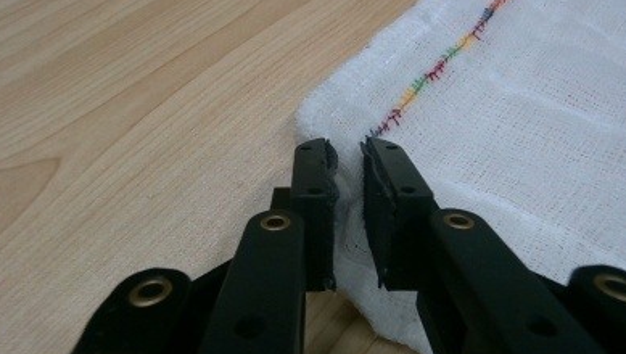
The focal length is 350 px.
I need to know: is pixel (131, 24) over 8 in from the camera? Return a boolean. false
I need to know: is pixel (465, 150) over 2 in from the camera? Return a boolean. true
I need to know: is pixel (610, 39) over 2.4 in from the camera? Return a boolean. true
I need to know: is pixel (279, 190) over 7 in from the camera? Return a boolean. false
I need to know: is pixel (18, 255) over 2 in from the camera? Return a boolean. true
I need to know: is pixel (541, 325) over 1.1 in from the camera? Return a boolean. true
